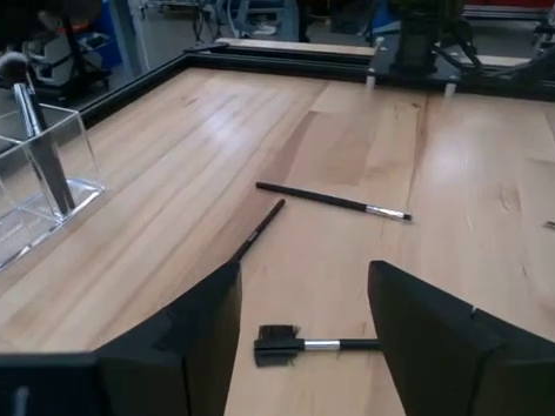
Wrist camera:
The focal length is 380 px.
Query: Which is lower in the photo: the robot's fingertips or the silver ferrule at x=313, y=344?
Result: The silver ferrule at x=313, y=344.
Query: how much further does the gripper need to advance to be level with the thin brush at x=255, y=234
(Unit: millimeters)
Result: About 183mm.
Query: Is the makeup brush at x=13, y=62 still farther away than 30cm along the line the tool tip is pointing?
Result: No.
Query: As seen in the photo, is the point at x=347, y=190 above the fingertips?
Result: Yes.
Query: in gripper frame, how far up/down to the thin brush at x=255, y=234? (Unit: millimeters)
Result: 62mm down.
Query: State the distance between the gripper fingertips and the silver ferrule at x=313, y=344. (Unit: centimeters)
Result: About 13.0cm.
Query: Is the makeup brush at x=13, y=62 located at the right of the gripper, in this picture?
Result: No.
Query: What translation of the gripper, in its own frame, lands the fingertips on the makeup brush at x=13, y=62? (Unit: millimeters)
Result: 225mm to the left / 67mm up / 236mm forward.
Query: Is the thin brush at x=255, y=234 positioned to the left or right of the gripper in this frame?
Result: Left.
